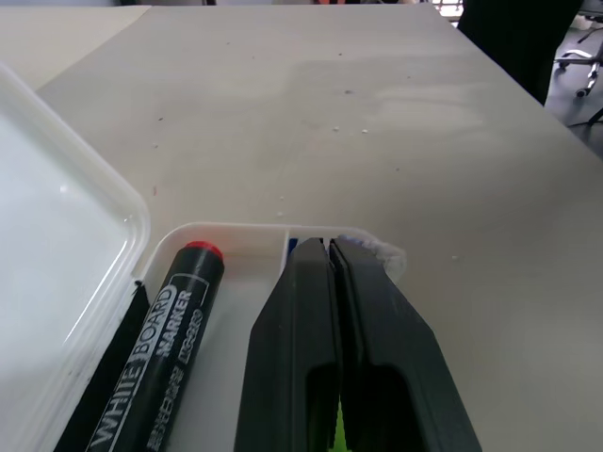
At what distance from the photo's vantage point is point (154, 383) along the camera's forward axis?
107mm

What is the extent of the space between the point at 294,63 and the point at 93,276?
0.903 ft

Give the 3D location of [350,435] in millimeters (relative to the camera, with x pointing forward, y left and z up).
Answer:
(67, -9, -38)

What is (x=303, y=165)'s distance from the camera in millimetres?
215

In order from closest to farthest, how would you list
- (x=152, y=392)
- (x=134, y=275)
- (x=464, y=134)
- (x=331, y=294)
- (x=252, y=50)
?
(x=331, y=294) → (x=152, y=392) → (x=134, y=275) → (x=464, y=134) → (x=252, y=50)

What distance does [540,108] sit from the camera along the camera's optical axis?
266 millimetres

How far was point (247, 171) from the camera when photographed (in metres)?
0.210

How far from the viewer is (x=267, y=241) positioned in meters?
0.155

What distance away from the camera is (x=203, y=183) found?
0.661 ft

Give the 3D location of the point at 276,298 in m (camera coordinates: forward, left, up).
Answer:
(0.071, 0.005, -0.014)

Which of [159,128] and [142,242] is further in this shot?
[159,128]

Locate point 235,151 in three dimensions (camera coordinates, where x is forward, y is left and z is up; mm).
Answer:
(227, 41, 47)

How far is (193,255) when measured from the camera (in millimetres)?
139

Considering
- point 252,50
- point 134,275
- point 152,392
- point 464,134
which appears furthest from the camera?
point 252,50

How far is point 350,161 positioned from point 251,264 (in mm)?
96

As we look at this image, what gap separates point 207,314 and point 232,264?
2.9 cm

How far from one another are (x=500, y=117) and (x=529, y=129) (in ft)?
0.072

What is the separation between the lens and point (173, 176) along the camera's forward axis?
0.678 feet

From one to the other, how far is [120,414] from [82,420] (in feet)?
0.052

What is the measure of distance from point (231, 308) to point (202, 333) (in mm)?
18

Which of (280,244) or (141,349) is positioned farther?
(280,244)

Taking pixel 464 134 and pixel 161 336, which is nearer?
pixel 161 336

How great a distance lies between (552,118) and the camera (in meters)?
0.256
